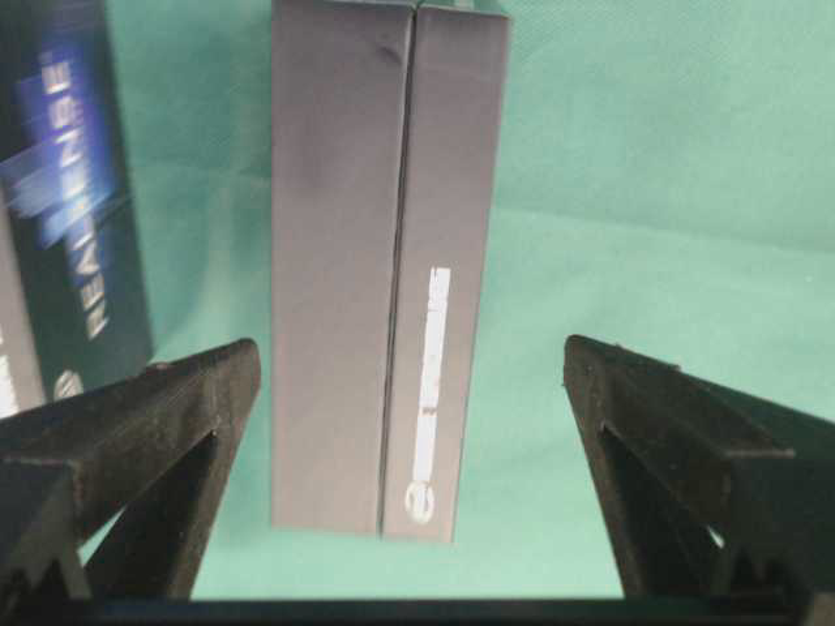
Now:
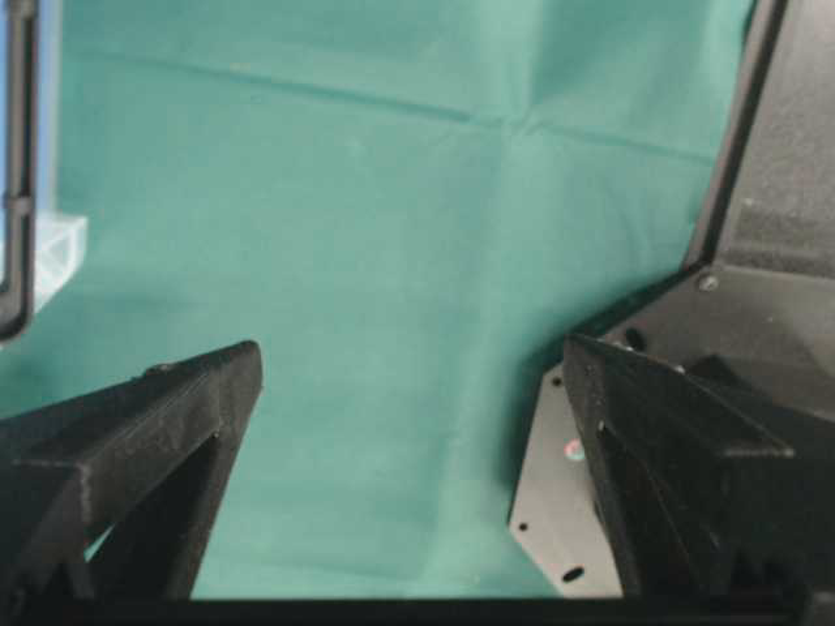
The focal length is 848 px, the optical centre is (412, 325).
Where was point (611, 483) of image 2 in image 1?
on the gripper
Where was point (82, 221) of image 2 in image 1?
out of view
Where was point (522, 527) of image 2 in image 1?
out of view
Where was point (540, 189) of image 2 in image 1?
out of view
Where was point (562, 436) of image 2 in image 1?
out of view
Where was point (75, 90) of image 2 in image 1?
out of view
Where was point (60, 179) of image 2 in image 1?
out of view
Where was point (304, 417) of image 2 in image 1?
out of view
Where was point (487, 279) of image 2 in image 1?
out of view
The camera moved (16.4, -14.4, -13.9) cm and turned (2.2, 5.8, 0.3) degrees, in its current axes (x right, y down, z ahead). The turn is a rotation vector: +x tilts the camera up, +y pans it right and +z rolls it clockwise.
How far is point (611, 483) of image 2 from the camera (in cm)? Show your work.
Same point in image 1: it moves with the camera, so can't triangulate
Depth by eye ≈ 13.5 cm
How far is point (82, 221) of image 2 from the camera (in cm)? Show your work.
Same point in image 1: out of view, so can't triangulate
Depth by eye ≈ 37.3 cm
